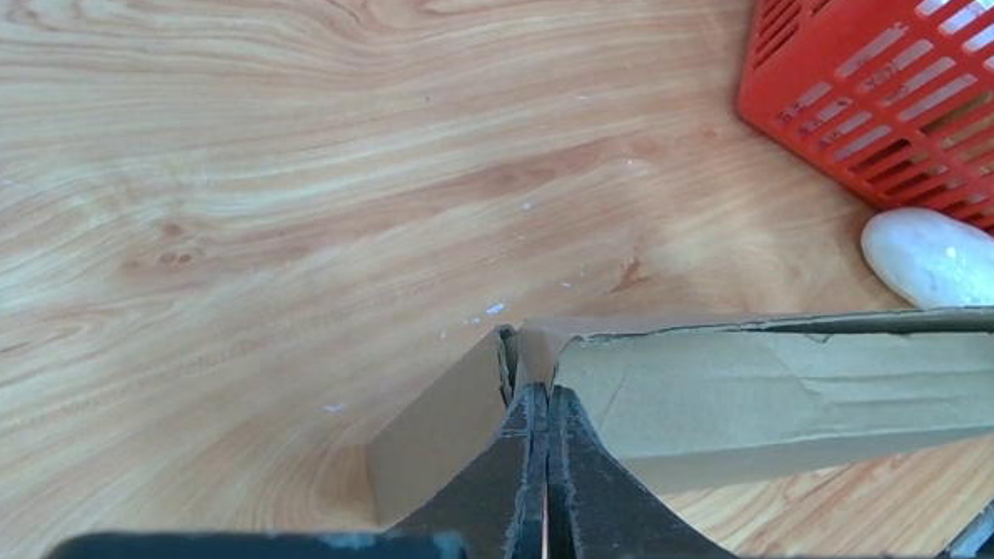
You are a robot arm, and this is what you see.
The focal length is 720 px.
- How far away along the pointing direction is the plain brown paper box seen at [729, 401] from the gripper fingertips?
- roughly 15 mm
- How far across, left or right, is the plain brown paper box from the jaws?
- 45 mm right
